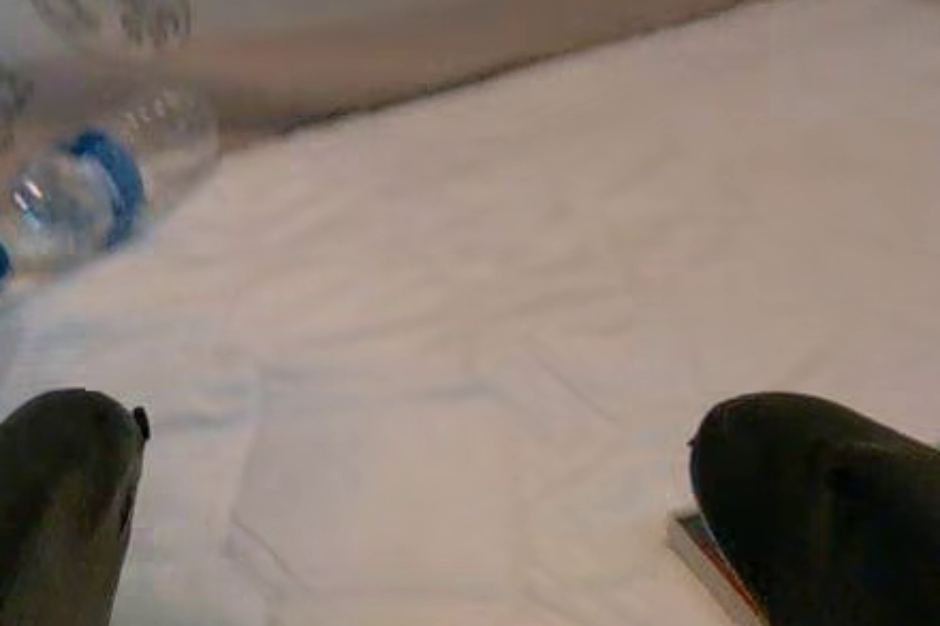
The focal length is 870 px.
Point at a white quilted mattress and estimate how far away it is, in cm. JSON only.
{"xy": [428, 347], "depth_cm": 43.7}
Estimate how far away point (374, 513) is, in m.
0.352
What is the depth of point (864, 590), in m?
0.074
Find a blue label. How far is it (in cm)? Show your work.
Pixel: (90, 144)
Edges: (90, 132), (132, 227)
Apparent size = √((132 - 90)² + (227 - 132)²) = 104 px
True size ≈ 5.9 cm
Depth = focal length · true size / apparent size = 870 · 5.9 / 104 = 49.4 cm
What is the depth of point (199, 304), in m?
0.468
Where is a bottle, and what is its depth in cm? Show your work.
Pixel: (118, 176)
Edges: (56, 148), (114, 245)
Apparent size = √((114 - 56)² + (245 - 148)²) = 113 px
True size ≈ 6.3 cm
Depth = focal length · true size / apparent size = 870 · 6.3 / 113 = 48.5 cm
